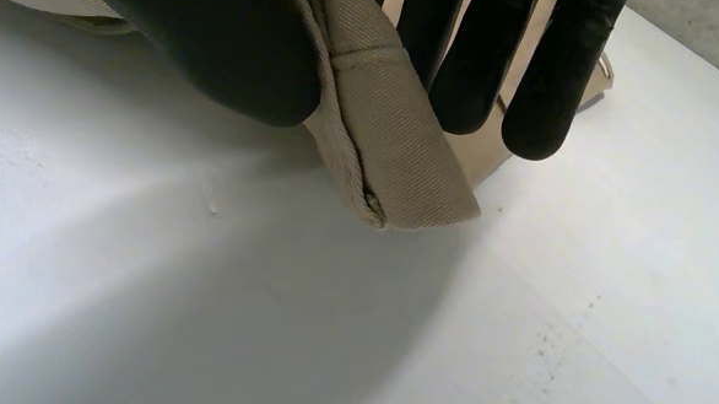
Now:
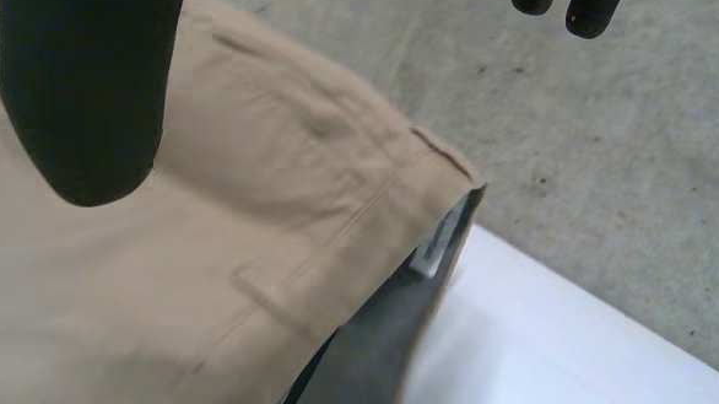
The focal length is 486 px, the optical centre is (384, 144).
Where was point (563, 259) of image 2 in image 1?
out of view
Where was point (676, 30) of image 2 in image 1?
out of view
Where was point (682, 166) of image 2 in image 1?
out of view
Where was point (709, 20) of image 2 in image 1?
out of view
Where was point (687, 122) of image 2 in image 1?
out of view
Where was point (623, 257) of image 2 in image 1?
out of view
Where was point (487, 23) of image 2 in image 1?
out of view
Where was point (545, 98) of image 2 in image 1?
out of view
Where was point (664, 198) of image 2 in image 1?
out of view
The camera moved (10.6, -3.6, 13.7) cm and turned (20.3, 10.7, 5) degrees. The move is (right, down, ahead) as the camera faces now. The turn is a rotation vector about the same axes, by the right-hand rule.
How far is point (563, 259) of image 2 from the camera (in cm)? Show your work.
Match in image 1: out of view, so can't triangulate
Depth ~ 50.2 cm
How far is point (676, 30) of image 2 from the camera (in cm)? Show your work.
Match in image 1: out of view, so can't triangulate
Depth ~ 44.6 cm
